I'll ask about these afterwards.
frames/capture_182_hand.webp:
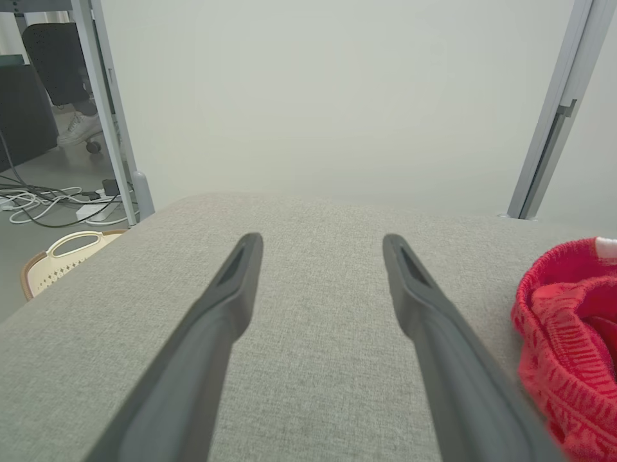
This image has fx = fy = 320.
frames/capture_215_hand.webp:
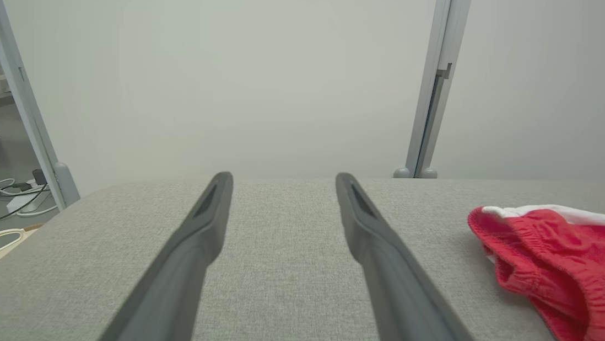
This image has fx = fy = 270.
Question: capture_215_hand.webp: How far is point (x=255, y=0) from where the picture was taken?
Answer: About 54.7cm from the camera.

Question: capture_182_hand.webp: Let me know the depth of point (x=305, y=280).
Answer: 29.9cm from the camera.

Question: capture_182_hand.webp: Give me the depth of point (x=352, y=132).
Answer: Depth: 70.3cm.

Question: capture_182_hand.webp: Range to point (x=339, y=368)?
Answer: The depth is 22.0cm.

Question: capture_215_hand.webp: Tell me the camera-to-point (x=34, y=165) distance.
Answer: It's roughly 119.6cm from the lens.

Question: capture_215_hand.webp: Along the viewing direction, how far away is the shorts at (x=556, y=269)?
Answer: Roughly 19.3cm.

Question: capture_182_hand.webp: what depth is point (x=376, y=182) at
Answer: It's 74.6cm away.

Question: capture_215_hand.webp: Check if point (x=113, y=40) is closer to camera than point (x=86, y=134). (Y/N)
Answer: Y.

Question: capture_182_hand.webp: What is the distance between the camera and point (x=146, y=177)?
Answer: 92.0cm, roughly.

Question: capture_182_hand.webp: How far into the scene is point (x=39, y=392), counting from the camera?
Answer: 21.6cm or so.

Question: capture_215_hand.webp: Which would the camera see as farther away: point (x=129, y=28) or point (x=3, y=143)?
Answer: The more distant is point (x=3, y=143).

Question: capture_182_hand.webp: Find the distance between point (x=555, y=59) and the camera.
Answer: 53.5cm from the camera.

